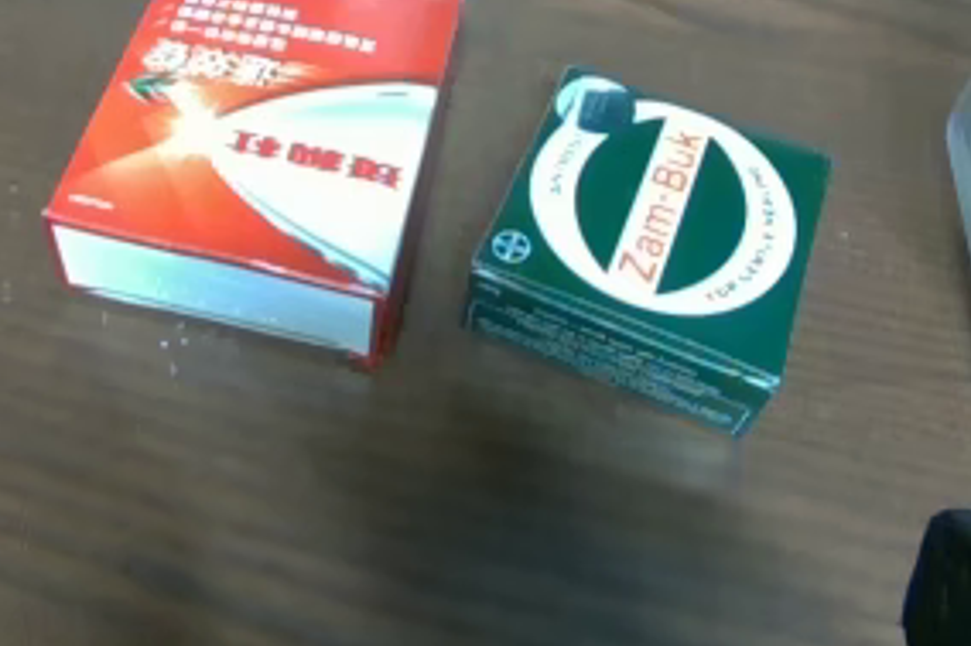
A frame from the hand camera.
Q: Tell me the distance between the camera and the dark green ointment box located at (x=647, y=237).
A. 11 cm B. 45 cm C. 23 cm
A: C
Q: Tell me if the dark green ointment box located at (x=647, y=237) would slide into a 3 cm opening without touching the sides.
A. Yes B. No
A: B
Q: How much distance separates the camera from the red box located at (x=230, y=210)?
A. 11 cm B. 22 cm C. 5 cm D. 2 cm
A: B
